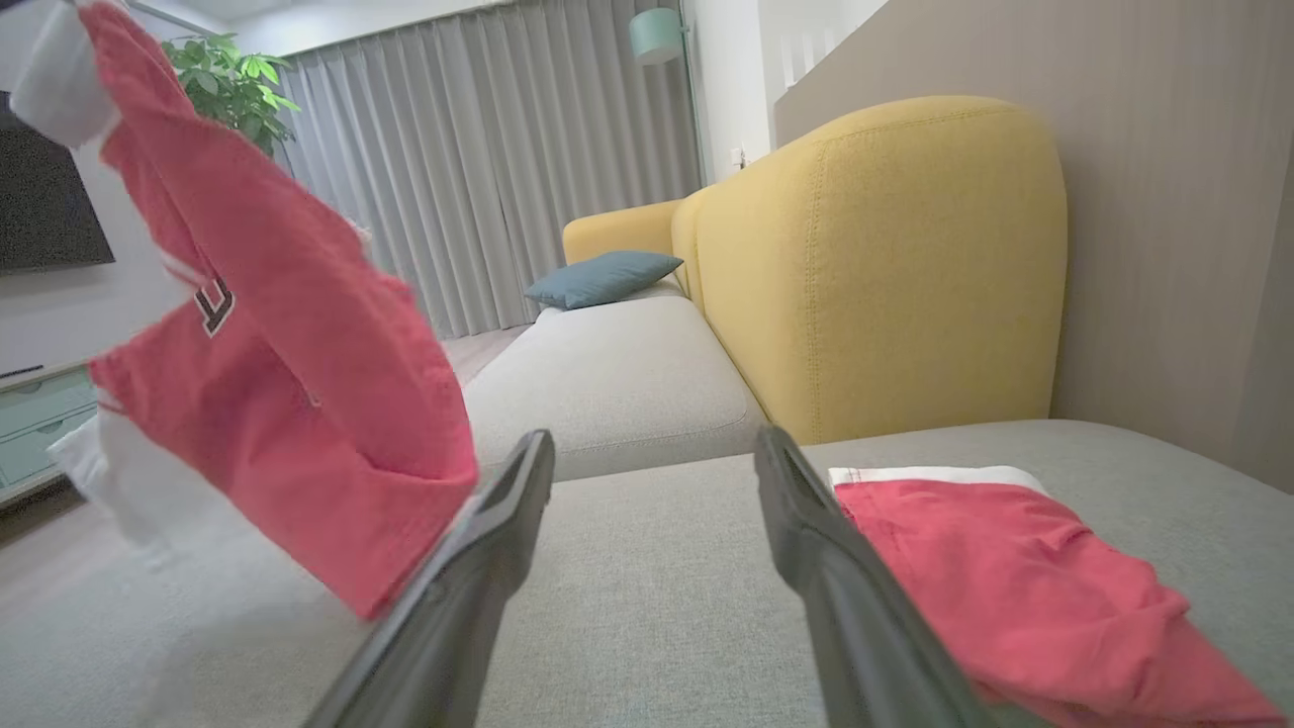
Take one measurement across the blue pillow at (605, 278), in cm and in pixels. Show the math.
Real span: about 52.9 cm
Opposite edges: (536, 301), (673, 257)
Span in pixels = sqrt((673 - 536)^2 + (301 - 257)^2) = 144 px
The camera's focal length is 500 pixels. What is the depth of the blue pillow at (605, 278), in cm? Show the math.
Distance = focal length * real span / span in pixels = 500 * 52.9 / 144 = 183.7 cm
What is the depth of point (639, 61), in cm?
296.2
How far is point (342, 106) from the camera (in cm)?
333.9
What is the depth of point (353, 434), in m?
0.298
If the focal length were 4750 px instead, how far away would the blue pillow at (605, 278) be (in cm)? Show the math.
Distance = focal length * real span / span in pixels = 4750 * 52.9 / 144 = 1745.0 cm
